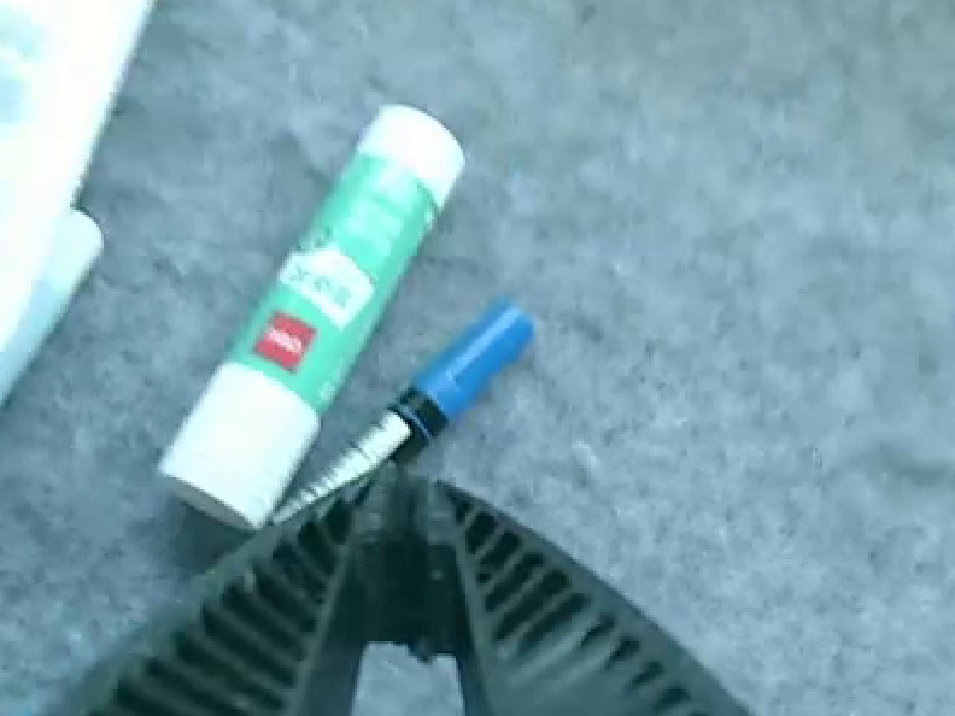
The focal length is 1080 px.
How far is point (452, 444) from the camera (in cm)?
19.6
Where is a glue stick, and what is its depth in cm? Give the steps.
Location: (319, 314)
Edge pixels: (205, 509), (425, 113)
Span in pixels = √((425 - 205)² + (509 - 113)²) = 453 px
True span ≈ 8.2 cm
Depth = focal length · true span / span in pixels = 1080 · 8.2 / 453 = 19.5 cm
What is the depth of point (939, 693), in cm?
19.3
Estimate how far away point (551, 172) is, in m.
0.220
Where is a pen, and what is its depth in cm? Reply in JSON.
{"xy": [454, 374], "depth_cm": 19.3}
